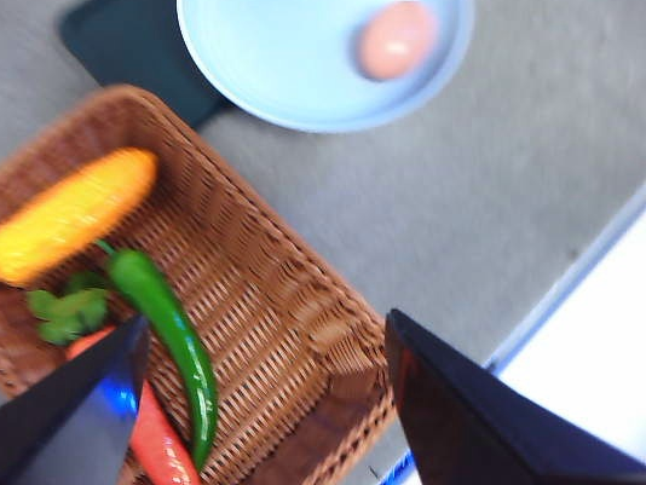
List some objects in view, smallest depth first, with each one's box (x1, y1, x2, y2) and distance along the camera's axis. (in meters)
- red carrot: [67, 327, 201, 485]; 0.340 m
- green leafy vegetable: [27, 288, 108, 346]; 0.360 m
- green chili pepper: [108, 249, 218, 469]; 0.375 m
- pink oval food: [359, 1, 437, 80]; 0.419 m

